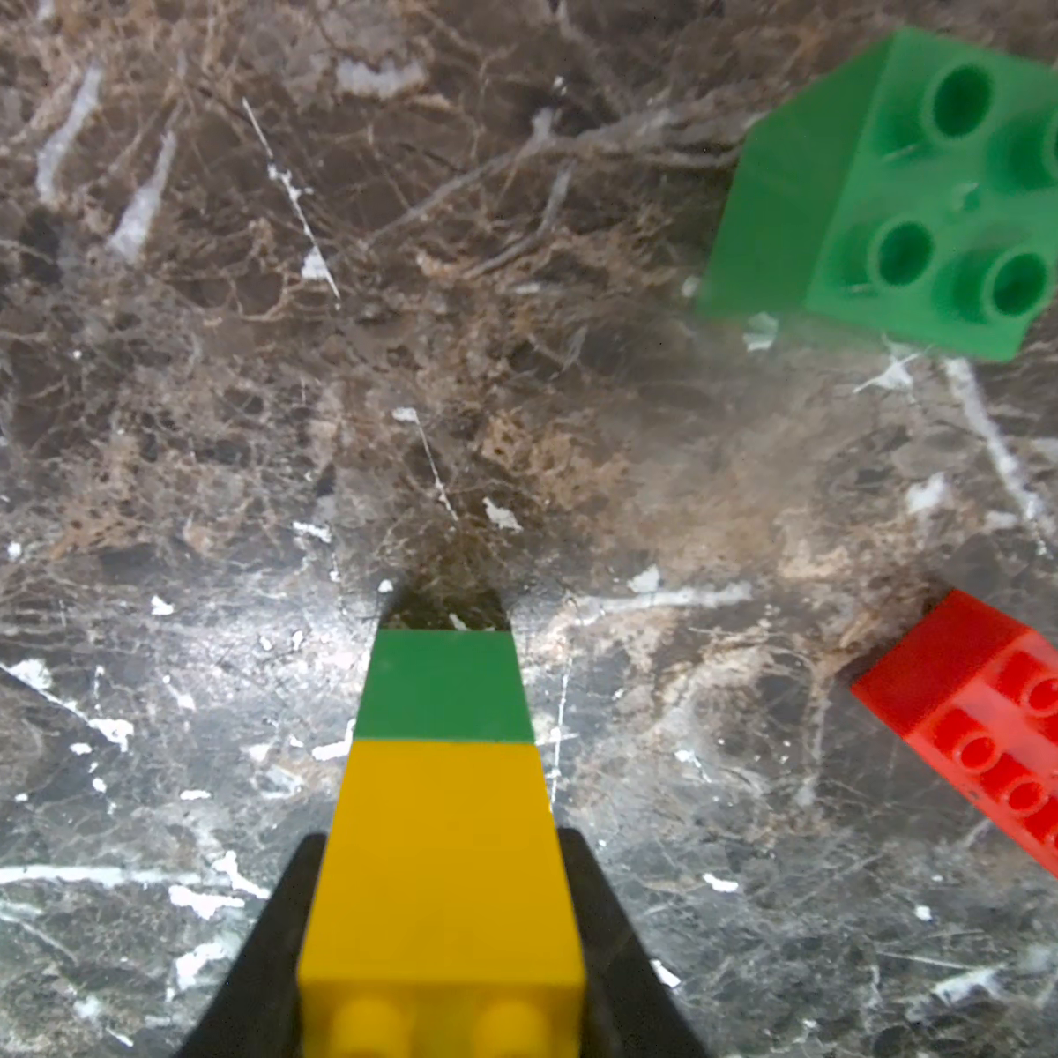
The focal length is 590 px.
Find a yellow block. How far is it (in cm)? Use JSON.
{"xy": [441, 967], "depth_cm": 6.5}
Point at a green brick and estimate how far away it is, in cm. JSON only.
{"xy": [912, 182], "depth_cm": 7.6}
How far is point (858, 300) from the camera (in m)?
0.081
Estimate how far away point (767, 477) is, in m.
0.127
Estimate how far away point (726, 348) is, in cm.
11.9
